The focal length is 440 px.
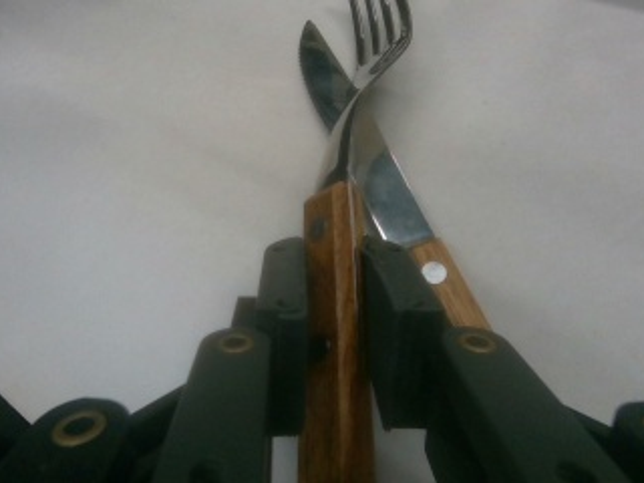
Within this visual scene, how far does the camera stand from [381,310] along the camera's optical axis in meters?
0.074

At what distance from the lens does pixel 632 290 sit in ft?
0.377

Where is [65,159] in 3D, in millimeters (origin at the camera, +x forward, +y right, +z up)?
(151, -92, 29)

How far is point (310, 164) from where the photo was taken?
0.141m

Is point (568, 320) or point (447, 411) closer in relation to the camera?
point (447, 411)

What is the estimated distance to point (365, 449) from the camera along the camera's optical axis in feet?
0.236

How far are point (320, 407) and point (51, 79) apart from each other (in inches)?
6.89

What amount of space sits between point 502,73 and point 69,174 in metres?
0.153

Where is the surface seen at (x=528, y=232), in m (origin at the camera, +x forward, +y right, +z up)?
(0.124, 0.057, 0.003)

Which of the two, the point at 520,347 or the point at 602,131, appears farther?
the point at 602,131

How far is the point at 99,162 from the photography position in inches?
5.88

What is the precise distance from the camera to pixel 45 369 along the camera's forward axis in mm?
116

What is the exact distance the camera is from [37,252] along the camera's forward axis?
5.28 inches

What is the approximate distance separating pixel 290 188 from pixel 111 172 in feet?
0.210

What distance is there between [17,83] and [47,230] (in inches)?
3.14

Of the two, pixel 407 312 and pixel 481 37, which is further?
pixel 481 37

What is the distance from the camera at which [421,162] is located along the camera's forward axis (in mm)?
138

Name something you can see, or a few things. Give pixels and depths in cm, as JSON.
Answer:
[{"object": "fork", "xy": [371, 49], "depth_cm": 15.6}, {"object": "wooden-handled knife", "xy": [391, 196], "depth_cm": 10.8}]
